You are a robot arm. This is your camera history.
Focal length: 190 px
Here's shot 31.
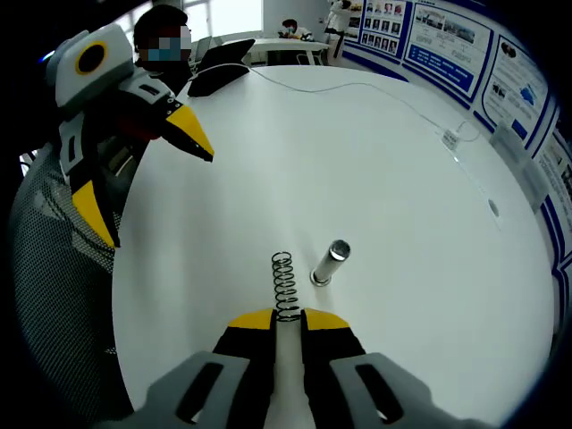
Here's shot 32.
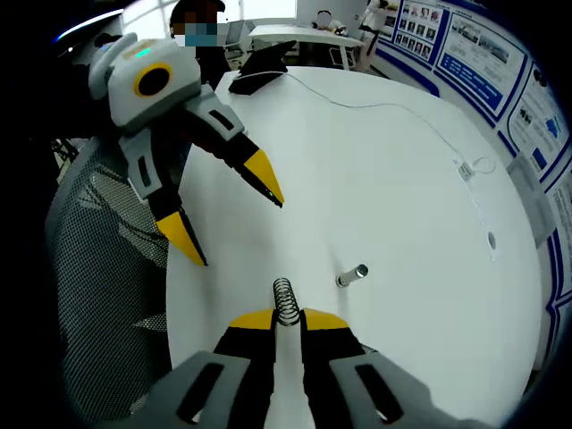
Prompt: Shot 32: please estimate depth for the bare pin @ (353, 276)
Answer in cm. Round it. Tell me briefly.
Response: About 15 centimetres.

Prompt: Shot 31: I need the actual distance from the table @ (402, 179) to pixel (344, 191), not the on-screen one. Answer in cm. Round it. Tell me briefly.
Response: About 9 centimetres, straight-line.

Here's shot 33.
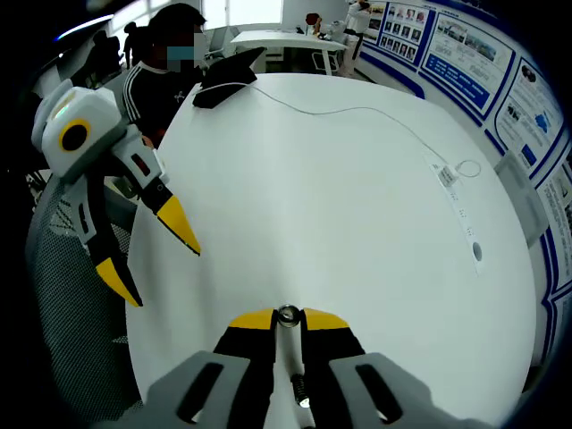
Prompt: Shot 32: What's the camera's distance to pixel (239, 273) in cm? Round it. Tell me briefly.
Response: Its depth is about 20 centimetres.

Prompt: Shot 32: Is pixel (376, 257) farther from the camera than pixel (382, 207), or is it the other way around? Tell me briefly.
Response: That would be pixel (382, 207).

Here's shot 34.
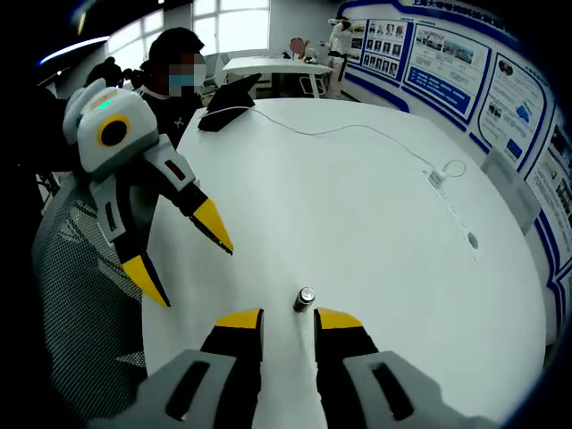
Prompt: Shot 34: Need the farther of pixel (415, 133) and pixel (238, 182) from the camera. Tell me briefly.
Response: Pixel (415, 133) is more distant.

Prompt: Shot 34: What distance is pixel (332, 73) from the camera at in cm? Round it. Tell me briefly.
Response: 165 centimetres or so.

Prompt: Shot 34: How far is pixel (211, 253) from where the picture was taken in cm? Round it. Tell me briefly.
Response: 23 centimetres from the camera.

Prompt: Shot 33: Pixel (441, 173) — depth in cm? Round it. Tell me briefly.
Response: That's 29 centimetres.

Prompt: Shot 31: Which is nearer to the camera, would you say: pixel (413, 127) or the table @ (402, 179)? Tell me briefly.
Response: The table @ (402, 179) is closer to the camera.

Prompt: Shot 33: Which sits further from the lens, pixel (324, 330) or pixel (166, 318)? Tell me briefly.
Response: Pixel (166, 318) is farther.

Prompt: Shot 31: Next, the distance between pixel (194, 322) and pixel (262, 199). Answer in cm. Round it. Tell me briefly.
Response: Around 13 centimetres.

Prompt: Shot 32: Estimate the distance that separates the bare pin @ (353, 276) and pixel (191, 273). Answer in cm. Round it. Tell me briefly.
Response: Looks like 18 centimetres.

